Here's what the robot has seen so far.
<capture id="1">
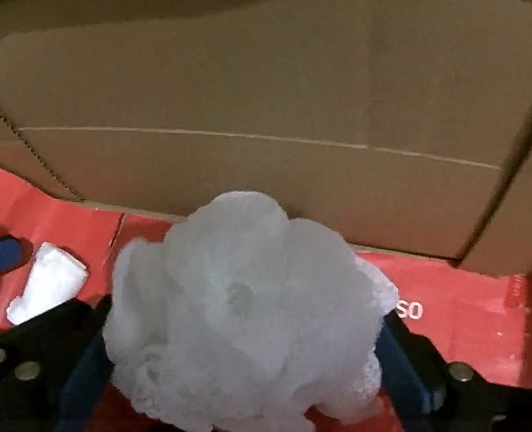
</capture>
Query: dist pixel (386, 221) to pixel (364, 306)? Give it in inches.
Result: 2.0
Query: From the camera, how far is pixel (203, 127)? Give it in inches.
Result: 4.3
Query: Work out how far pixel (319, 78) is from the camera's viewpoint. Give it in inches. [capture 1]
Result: 3.2
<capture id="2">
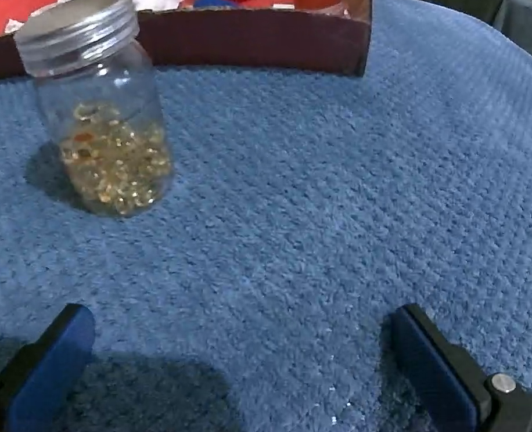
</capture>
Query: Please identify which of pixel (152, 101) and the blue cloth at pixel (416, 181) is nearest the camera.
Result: pixel (152, 101)
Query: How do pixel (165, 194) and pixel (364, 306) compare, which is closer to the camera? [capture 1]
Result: pixel (364, 306)
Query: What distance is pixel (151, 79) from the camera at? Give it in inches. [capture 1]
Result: 3.7
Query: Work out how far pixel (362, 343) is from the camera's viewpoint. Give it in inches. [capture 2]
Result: 4.1
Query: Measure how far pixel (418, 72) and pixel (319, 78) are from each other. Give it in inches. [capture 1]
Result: 1.0
